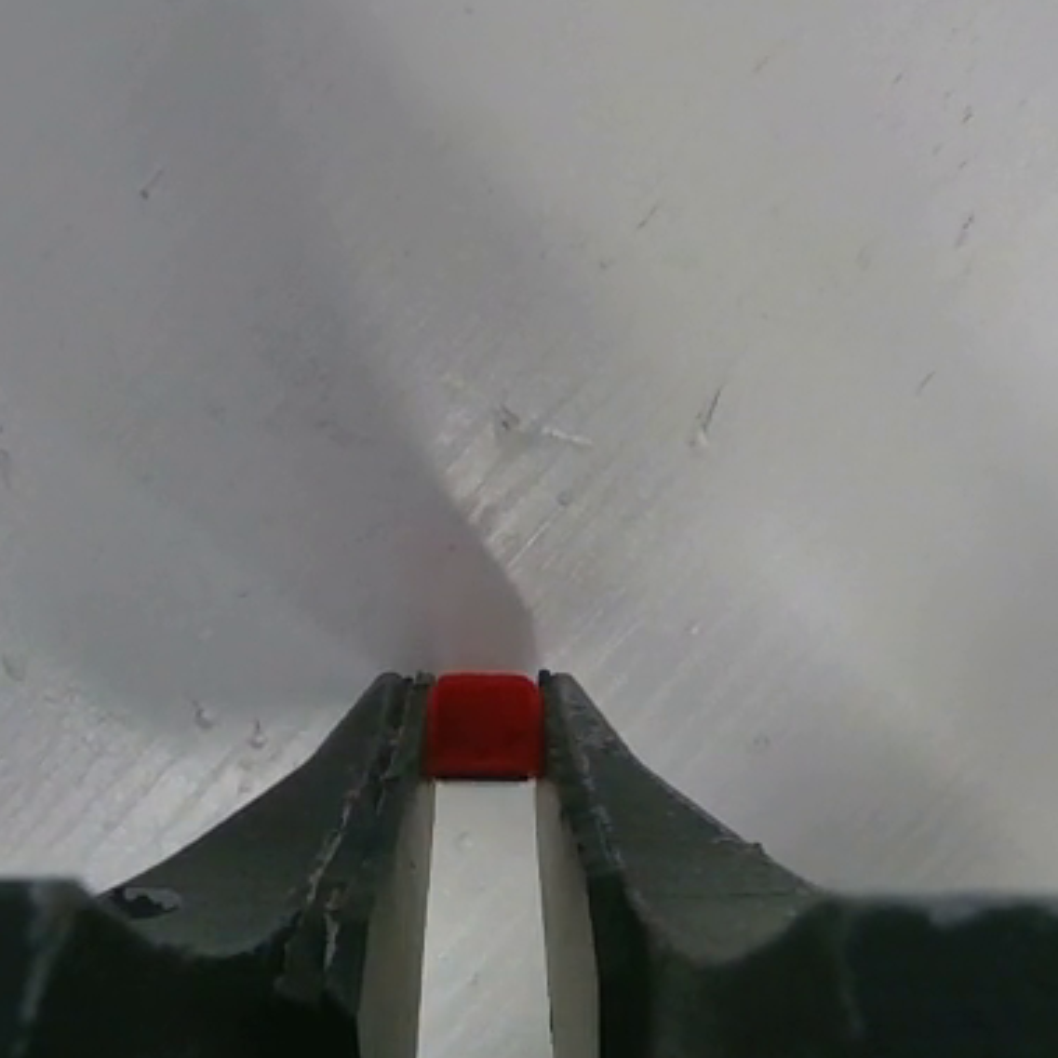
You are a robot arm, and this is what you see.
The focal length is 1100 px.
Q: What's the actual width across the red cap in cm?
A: about 1.3 cm
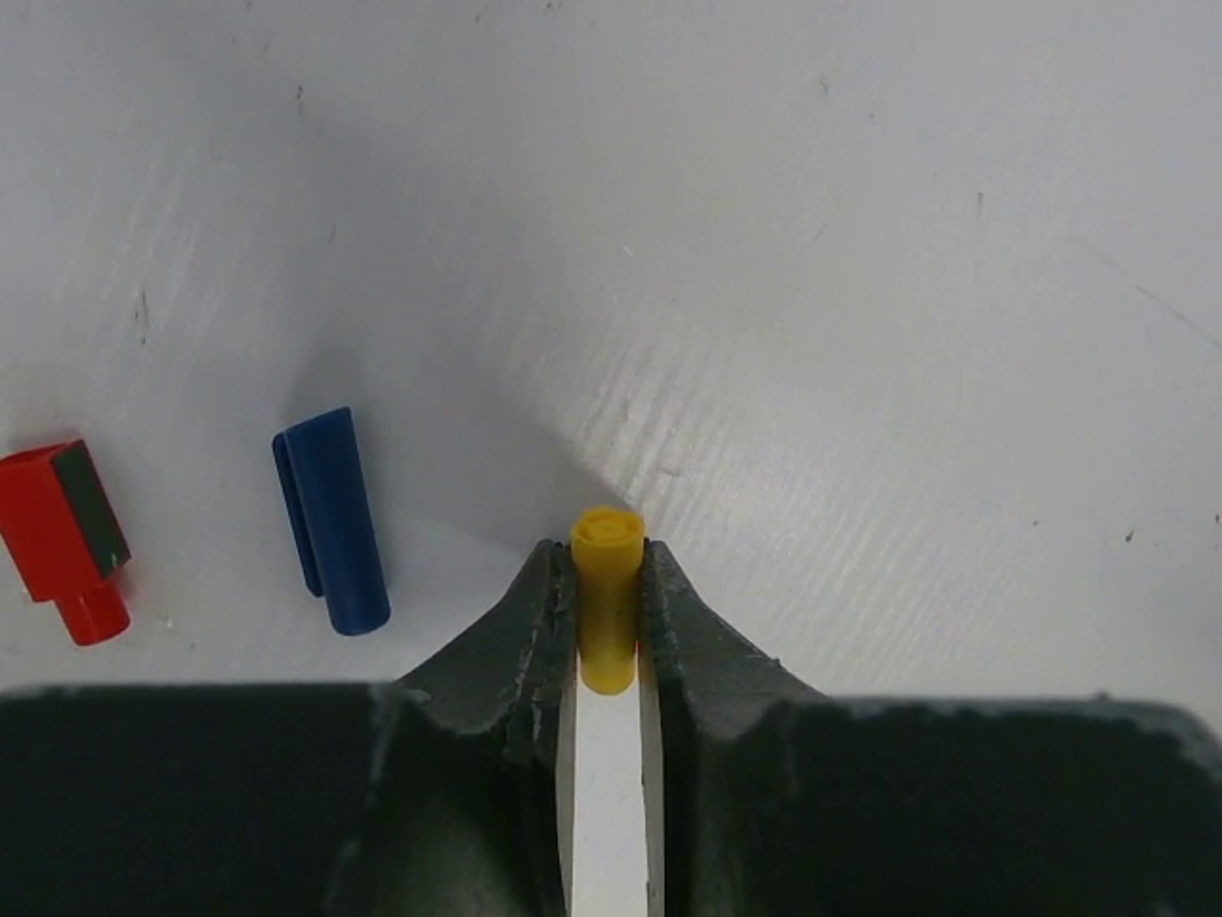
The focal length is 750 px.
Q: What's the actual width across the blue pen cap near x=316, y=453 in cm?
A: about 1.5 cm
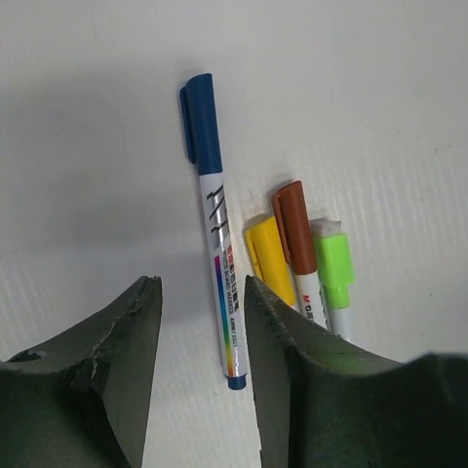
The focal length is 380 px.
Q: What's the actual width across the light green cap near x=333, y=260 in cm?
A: about 1.4 cm
